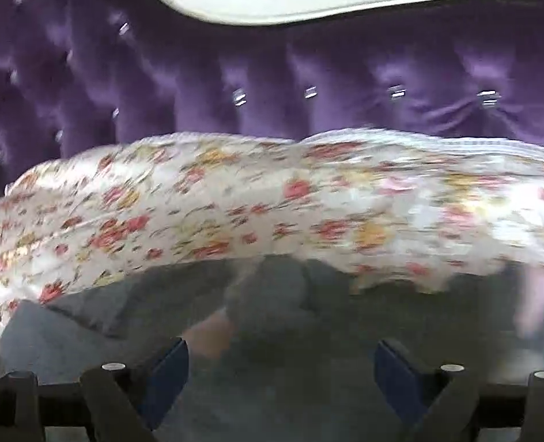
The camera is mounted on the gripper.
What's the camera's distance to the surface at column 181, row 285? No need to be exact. Roughly 27 cm
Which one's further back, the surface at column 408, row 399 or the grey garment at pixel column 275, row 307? The grey garment at pixel column 275, row 307
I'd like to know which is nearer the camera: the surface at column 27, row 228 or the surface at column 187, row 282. The surface at column 187, row 282
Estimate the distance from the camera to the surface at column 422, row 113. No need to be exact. Roughly 40 cm
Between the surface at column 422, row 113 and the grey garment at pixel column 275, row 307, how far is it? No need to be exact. Roughly 27 cm
